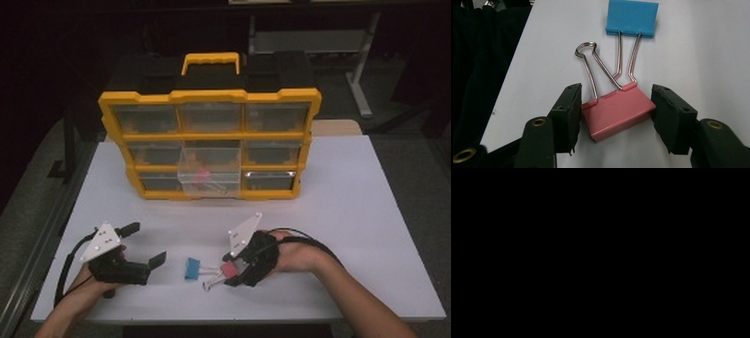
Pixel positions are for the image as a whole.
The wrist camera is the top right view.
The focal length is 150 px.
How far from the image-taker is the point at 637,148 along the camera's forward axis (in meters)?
0.098

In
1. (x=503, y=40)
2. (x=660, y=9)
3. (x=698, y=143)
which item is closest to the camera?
(x=698, y=143)

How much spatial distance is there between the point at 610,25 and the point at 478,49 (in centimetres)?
19.4

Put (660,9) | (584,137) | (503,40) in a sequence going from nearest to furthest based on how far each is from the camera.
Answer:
(584,137) → (660,9) → (503,40)

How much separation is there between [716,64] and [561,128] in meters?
0.129

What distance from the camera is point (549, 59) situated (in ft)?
0.420

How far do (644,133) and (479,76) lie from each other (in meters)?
0.213

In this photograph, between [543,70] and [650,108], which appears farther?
[543,70]

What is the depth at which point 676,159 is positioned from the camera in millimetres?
94

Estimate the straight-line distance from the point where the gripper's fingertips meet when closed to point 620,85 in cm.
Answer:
0.9

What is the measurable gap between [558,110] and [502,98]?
0.252 feet

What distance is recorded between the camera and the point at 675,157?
0.310 feet

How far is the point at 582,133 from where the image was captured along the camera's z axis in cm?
9.8

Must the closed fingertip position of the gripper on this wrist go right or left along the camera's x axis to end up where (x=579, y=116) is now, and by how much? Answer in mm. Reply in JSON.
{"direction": "left", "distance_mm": 21}

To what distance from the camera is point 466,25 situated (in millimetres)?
222

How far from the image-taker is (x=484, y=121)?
0.179m

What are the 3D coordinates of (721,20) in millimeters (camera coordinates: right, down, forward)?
(112, -59, 141)

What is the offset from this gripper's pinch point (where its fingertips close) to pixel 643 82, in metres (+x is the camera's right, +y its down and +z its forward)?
(0.024, -0.007, 0.004)

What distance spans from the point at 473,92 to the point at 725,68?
0.871 ft

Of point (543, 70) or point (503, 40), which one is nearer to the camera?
point (543, 70)

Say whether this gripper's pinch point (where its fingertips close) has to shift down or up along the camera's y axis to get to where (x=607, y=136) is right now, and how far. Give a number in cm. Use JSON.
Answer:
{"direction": "down", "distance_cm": 2.1}

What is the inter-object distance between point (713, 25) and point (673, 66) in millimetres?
63

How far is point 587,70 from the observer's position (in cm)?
12.0

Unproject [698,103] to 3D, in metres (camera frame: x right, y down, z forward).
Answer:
(0.070, 0.014, 0.109)

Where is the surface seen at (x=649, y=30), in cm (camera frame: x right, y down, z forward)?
(4.1, -4.5, 12.7)

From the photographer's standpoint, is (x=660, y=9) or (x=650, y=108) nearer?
(x=650, y=108)

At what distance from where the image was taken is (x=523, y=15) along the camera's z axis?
243mm
